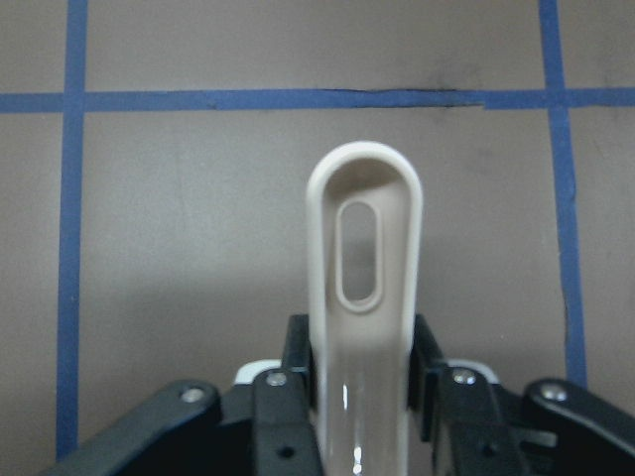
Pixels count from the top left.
Q1. Using depth, how far is the spot at (x=274, y=386) from the spot at (x=17, y=434)?
a) 7 inches b) 10 inches c) 5 inches
A1. a) 7 inches

Q2. Using depth, how far is the spot at (x=367, y=63) from the spot at (x=395, y=309)?
a) 3 inches b) 10 inches c) 6 inches d) 2 inches
A2. c) 6 inches

Q3. Using depth, how far is the spot at (x=356, y=146) from the spot at (x=353, y=279)?
a) 9 inches b) 4 inches c) 38 inches d) 18 inches
A3. b) 4 inches

Q4. State how much farther from the camera the spot at (x=111, y=261) is than the spot at (x=356, y=146).
a) 2 inches b) 4 inches
A4. b) 4 inches

